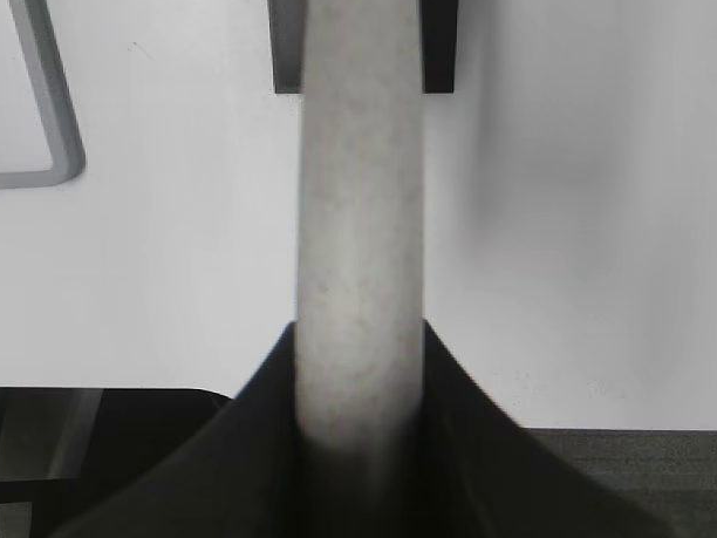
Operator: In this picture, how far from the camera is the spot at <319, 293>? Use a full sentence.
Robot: Measured from the camera, the spot at <319, 293> is 8.8 cm away.
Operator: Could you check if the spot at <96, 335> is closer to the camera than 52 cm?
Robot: yes
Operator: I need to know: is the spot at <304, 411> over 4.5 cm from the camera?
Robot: yes
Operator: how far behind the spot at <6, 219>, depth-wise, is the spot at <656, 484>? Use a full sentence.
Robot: Behind the spot at <6, 219>, at a greater camera distance, sits the spot at <656, 484>, by 102.3 cm.
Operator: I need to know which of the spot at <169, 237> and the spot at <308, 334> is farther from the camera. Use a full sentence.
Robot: When the spot at <169, 237> and the spot at <308, 334> are compared by camera distance, the farther is the spot at <169, 237>.
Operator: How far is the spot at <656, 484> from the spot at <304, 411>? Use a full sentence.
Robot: From the spot at <656, 484> to the spot at <304, 411> it is 146.3 cm.
